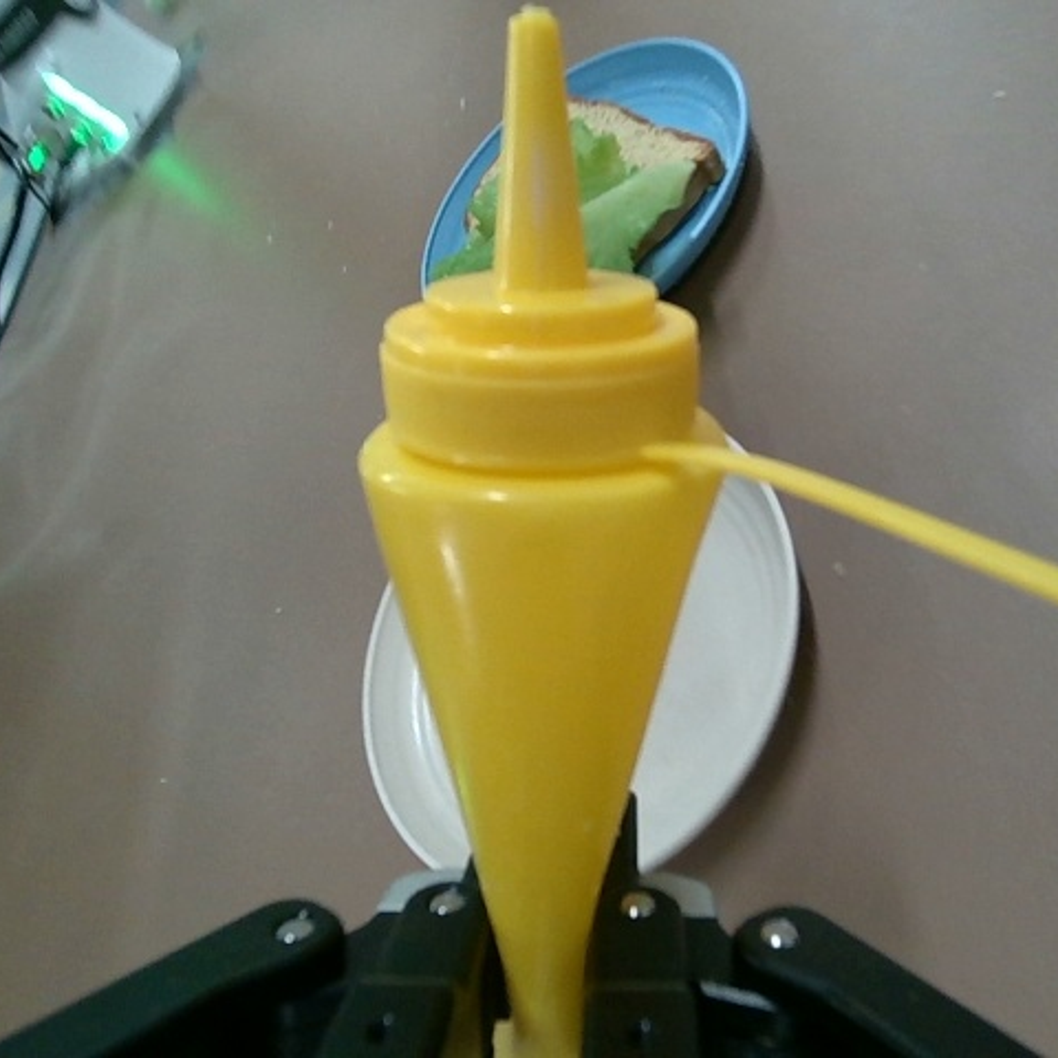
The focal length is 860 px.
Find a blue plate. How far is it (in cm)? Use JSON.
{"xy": [679, 82], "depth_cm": 45.6}
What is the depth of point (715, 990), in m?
0.11
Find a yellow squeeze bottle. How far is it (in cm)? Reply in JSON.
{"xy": [538, 545], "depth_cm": 9.4}
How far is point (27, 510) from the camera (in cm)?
68.5
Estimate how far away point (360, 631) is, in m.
0.42
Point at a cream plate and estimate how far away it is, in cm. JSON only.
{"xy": [735, 638], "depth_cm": 30.5}
